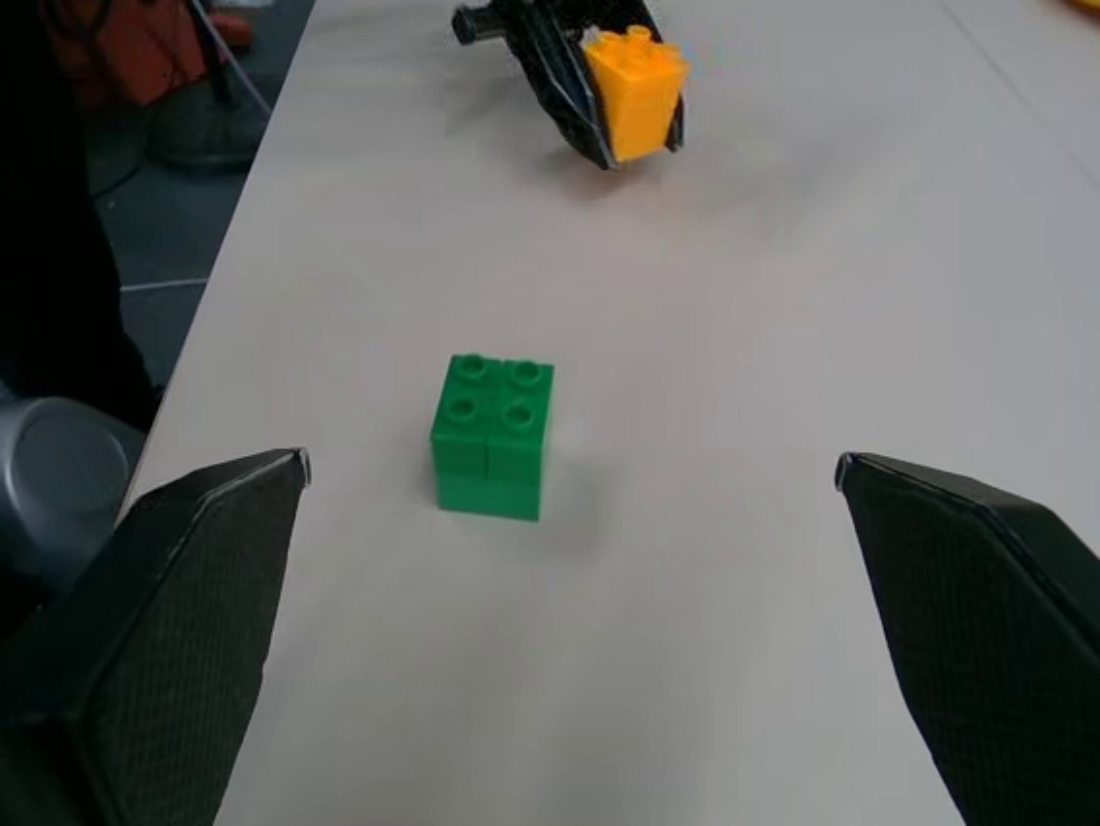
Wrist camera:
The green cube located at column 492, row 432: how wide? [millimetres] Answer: Something like 29 mm.
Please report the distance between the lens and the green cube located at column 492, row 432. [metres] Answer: About 0.194 m from the camera.
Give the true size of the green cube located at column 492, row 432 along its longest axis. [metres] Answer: My estimate is 0.044 m.
